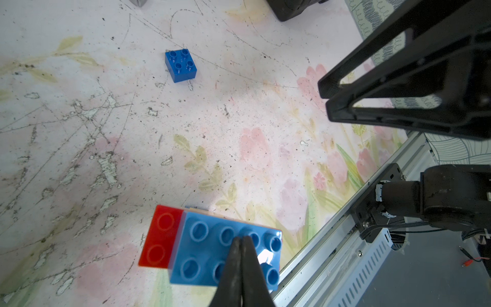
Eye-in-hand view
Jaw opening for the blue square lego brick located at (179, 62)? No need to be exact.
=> About 3 cm
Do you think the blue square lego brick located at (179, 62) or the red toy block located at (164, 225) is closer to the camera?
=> The red toy block
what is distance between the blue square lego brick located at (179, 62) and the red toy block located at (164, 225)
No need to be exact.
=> About 20 cm
